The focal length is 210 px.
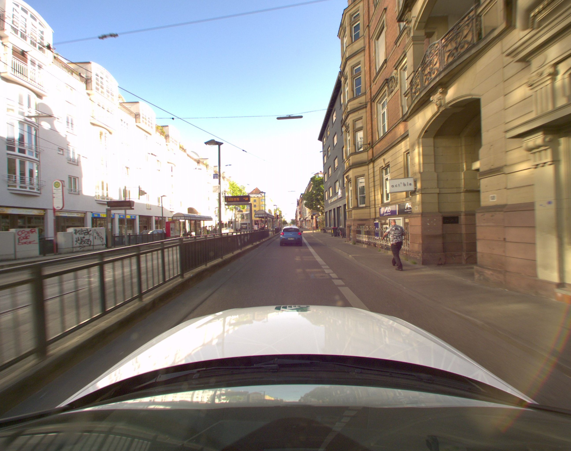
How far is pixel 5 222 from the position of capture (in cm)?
1722

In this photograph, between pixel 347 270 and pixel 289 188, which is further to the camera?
pixel 289 188

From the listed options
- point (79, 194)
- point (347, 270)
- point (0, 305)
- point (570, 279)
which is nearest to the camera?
point (0, 305)

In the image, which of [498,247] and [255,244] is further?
[255,244]

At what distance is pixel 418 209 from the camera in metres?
7.82

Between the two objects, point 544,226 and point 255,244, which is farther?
point 255,244

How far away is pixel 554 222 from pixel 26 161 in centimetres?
2767

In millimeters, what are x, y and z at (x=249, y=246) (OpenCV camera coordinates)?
(-2269, 1285, 12253)

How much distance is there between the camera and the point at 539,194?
3.96 metres

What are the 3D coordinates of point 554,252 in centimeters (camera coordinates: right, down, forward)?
(473, 49, 381)

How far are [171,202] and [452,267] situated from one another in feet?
124

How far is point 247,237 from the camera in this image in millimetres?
12209

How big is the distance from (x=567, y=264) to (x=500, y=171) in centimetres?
211

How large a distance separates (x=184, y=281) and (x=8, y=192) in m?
20.4

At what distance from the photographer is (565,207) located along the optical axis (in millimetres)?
3716

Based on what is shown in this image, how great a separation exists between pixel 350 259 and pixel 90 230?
607 inches

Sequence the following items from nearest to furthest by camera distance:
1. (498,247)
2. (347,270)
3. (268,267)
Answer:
(498,247) → (347,270) → (268,267)

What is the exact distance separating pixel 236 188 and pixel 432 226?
2118 inches

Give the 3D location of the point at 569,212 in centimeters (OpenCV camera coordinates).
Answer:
(483, -20, 368)

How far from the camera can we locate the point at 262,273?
715cm

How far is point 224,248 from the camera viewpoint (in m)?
8.24

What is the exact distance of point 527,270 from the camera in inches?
165

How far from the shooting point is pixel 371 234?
13050mm
